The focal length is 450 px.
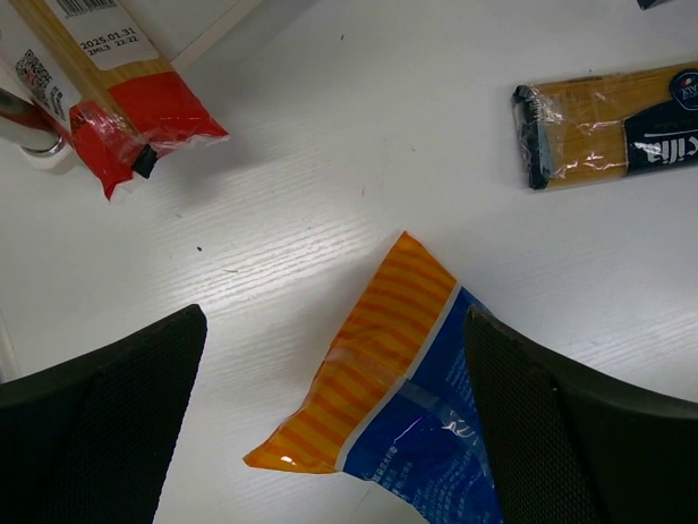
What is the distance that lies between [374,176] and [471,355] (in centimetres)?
22.5

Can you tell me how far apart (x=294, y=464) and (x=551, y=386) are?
0.666 feet

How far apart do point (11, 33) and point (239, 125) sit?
0.143m

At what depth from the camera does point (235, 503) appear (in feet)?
1.088

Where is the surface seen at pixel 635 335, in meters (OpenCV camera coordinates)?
(0.219, 0.056, 0.337)

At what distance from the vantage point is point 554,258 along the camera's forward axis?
338mm

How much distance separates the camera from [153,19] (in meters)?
0.271

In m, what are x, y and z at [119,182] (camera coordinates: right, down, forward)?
(-0.131, -0.046, 0.253)

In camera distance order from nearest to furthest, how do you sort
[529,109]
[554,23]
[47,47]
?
[47,47]
[529,109]
[554,23]

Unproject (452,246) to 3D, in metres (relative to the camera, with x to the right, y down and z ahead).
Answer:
(0.079, -0.012, 0.338)

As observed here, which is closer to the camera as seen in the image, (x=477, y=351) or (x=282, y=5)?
(x=477, y=351)

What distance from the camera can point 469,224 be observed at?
1.109 feet

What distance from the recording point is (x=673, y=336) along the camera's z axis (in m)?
0.338

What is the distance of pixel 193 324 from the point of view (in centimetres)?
13.7

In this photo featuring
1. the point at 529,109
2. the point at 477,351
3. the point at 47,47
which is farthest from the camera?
the point at 529,109

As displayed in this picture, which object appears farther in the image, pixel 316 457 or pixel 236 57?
pixel 236 57

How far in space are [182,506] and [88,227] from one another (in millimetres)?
222

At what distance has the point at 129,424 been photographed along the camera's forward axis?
98 mm

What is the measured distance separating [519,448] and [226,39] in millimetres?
348

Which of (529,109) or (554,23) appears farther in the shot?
(554,23)

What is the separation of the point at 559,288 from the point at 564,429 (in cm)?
28.9

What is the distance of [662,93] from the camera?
0.316 meters

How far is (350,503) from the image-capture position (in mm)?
332
